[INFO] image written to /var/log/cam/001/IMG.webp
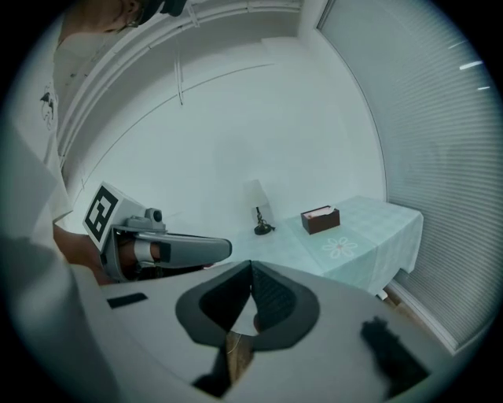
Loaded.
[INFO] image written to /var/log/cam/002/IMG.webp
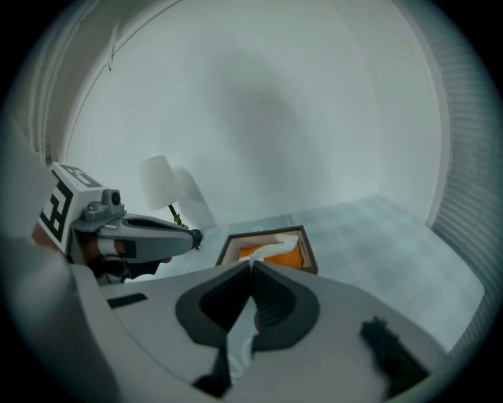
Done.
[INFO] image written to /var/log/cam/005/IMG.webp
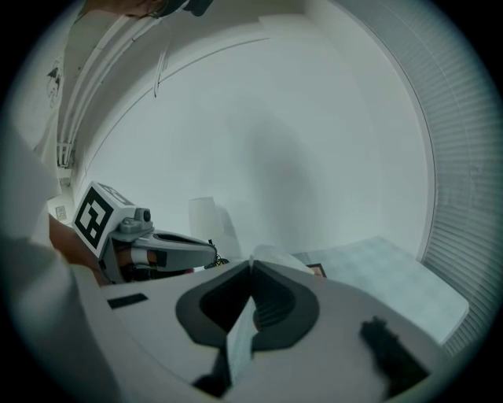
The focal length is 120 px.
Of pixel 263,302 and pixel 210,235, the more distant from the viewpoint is pixel 210,235.
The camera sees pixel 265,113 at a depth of 50.6 cm.
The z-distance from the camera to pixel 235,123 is 53.4 cm.
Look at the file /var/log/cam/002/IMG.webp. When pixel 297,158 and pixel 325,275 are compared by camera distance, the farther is pixel 297,158.
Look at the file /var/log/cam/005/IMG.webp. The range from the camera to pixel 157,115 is 59.9 cm.
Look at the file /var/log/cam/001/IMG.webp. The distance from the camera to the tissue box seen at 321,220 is 61.0 cm.
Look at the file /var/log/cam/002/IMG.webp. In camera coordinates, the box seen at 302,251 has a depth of 22.7 cm.
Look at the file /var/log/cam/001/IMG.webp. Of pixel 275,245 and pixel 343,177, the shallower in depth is pixel 275,245.
